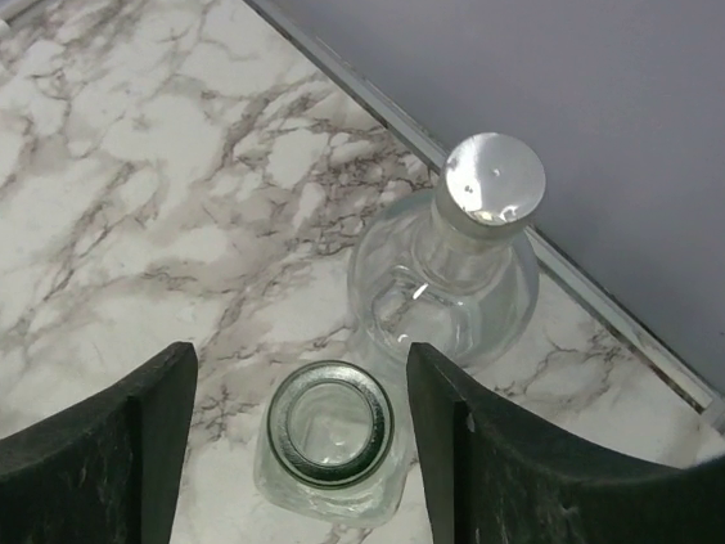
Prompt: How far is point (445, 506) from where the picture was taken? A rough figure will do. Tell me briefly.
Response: That's 0.11 meters.

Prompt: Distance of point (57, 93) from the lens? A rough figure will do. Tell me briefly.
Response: Around 0.46 meters.

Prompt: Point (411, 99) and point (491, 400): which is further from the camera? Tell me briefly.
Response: Point (411, 99) lies farther out.

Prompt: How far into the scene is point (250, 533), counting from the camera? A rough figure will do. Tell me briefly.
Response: Around 0.35 meters.

